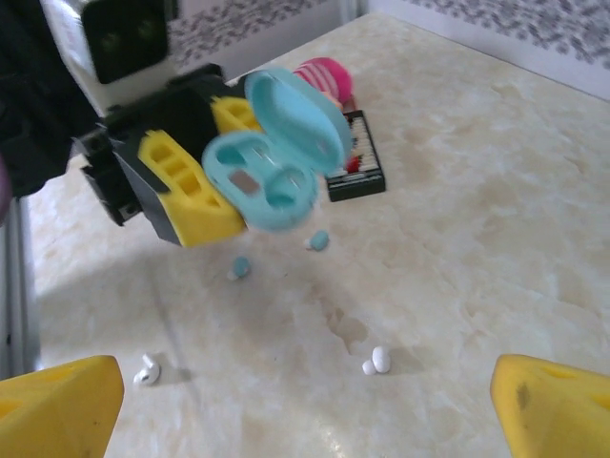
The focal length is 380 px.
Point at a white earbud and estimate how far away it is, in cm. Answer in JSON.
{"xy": [149, 374], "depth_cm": 34.2}
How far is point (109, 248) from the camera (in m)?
0.467
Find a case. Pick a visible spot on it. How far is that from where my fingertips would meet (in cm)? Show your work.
Where the fingertips would meet: pixel (307, 374), depth ~ 9.3 cm
Case: pixel (263, 172), depth ~ 17.4 cm
Forward = object depth - fingertip depth = 17.4 - 9.3 = 8.1 cm
Right of the fingertips ~ -2.0 cm
Down from the fingertips ~ -6.3 cm
Straight-line distance = sqrt(forward**2 + right**2 + down**2) = sqrt(8.1**2 + (-2.0)**2 + (-6.3)**2) = 10.5 cm
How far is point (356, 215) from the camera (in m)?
0.422
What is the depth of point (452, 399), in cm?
28.8
